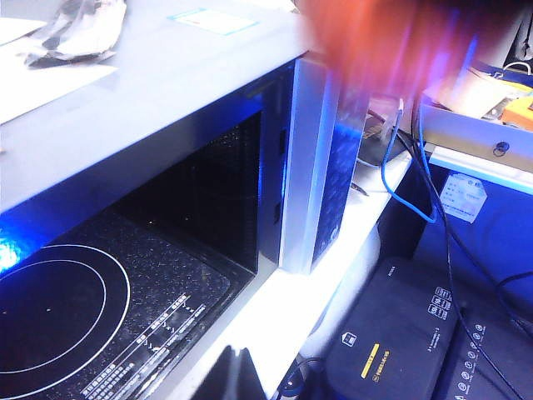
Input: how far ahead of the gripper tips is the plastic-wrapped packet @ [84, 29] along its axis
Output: Approx. 207 mm
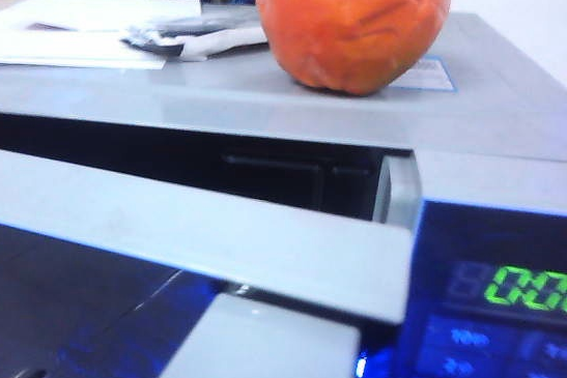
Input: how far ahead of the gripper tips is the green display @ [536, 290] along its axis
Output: Approx. 48 mm
